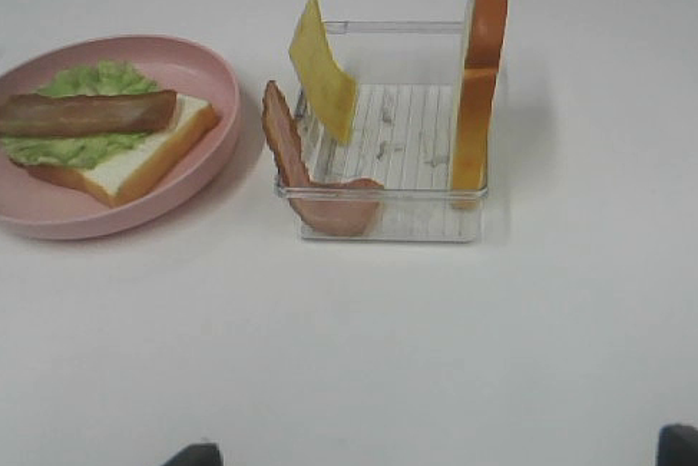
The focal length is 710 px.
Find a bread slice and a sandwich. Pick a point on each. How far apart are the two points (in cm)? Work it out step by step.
Bread slice: at (125, 177), depth ≈ 47.8 cm
Sandwich: at (101, 131), depth ≈ 49.5 cm
Gap across the image ≈ 4.2 cm
Depth gap = 49.5 − 47.8 = 1.7 cm
Total distance = √(gap across the image² + depth gap²) = √(4.2² + 1.7²) = 4.5 cm
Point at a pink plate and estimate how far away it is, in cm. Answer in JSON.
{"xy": [33, 208], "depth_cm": 48.6}
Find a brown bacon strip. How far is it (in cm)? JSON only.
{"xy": [26, 115], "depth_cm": 50.0}
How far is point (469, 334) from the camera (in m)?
0.42
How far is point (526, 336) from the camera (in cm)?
41.9
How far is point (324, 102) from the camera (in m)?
0.52
